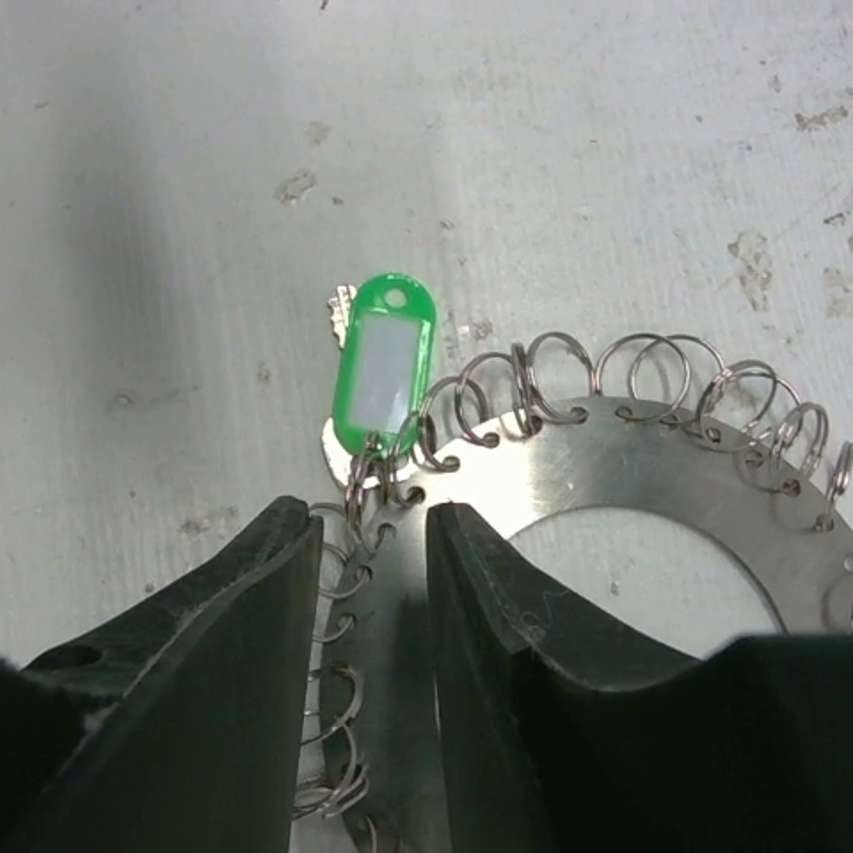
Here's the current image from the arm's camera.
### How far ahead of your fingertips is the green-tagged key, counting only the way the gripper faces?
About 68 mm

